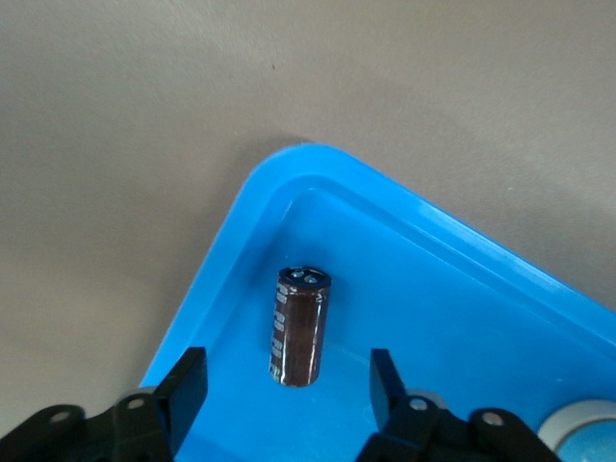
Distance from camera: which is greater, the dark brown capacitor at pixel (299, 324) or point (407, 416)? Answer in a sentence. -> Comparing the dark brown capacitor at pixel (299, 324) with point (407, 416), the object at greater depth is the dark brown capacitor at pixel (299, 324).
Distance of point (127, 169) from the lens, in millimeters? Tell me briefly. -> The z-distance from the camera to point (127, 169) is 212 millimeters.
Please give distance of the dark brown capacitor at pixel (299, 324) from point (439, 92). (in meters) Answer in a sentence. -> The segment joining the dark brown capacitor at pixel (299, 324) and point (439, 92) has a length of 0.139 meters.
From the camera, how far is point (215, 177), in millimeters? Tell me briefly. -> Point (215, 177) has a depth from the camera of 209 millimeters.
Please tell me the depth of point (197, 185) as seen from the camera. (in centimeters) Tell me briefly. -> Point (197, 185) is at a depth of 21.1 centimeters.
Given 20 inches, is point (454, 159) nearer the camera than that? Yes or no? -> yes
